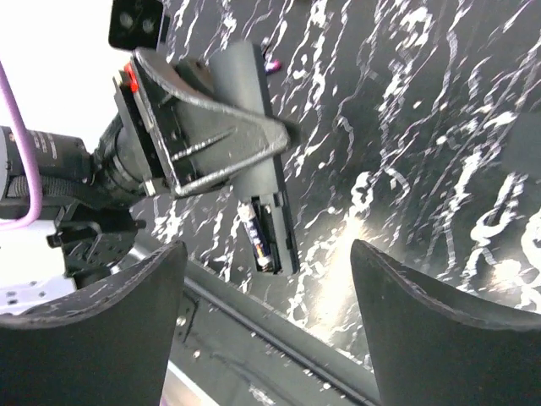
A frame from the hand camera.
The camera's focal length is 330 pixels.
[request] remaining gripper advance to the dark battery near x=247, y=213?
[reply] 5.3 cm
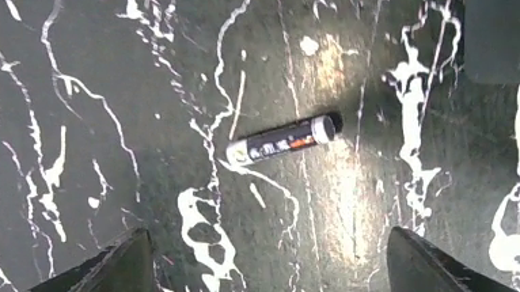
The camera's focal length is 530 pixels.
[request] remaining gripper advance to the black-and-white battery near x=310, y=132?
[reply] 5.3 cm
